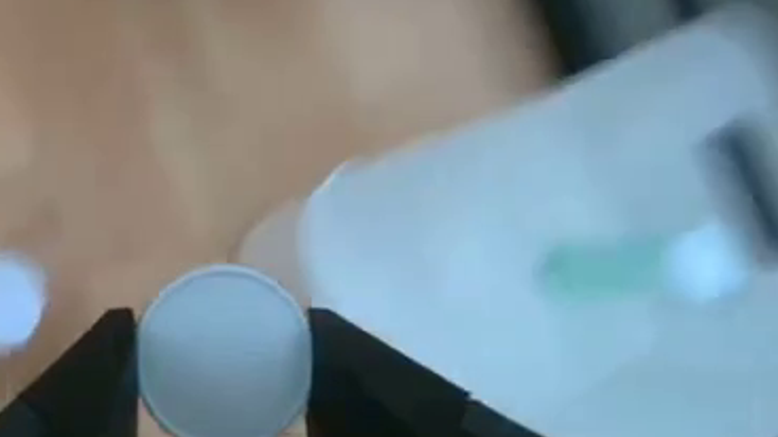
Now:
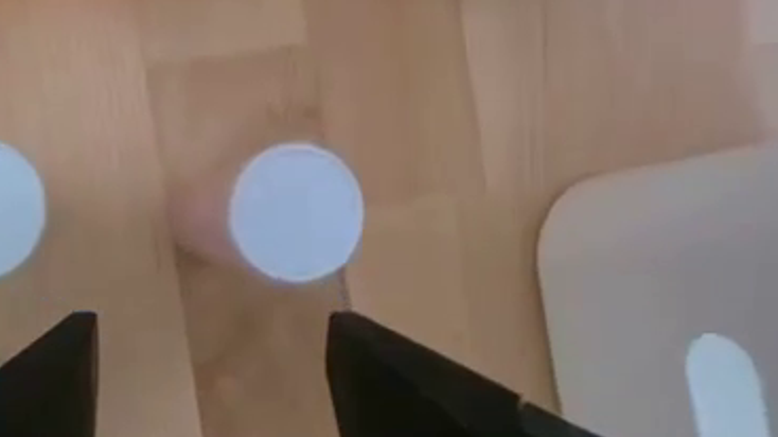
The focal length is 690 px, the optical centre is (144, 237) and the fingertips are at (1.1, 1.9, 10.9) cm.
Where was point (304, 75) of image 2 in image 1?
[38, 183]
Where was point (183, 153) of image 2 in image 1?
out of view
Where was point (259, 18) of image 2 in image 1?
out of view
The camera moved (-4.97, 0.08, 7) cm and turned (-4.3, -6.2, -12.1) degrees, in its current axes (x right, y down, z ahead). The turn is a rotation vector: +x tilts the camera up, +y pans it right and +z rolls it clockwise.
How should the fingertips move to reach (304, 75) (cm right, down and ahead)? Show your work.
In image 1: (38, 183)
Lens distortion: small
Without the rotation = (38, 183) rotated by (4.3, 6.2, 12.1) degrees = (131, 118)
Parallax in x = 131 - 304 = -173 px
Pixels from centre = 131 - 144 = -13 px
Depth = (focal length · move right - pixels from centre · move ahead) / parallax = (690 · (-4.97) - (-13) · 7) / (-173) = (-3429.3 - (-91)) / (-173) = -3338.3 / (-173) = 19.3 cm
Right of the camera = (x - centre x) · depth / focal length = (304 - 144) · 19.3 / 690 = 4.5 cm
Down from the camera = (y - centre y) · depth / focal length = (75 - 237) · 19.3 / 690 = -4.5 cm
Offset = (right, down, depth) - fingertips = (4.5, -4.5, 19.3) - (1.1, 1.9, 10.9) = (3.4, -6.4, 8.4) cm
Would the fingertips close on that exact spot? no
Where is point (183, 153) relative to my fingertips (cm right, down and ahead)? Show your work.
In image 1: out of view, so can't triangulate
Depth by eye ≈ 18.7 cm
Right of the camera = (x - centre x) · depth / focal length = (183 - 144) · 18.7 / 690 = 1.1 cm
Down from the camera = (y - centre y) · depth / focal length = (153 - 237) · 18.7 / 690 = -2.3 cm
Offset = (right, down, depth) - fingertips = (1.1, -2.3, 18.7) - (1.1, 1.9, 10.9) = (0.0, -4.2, 7.8) cm
Would the fingertips close on that exact spot? no
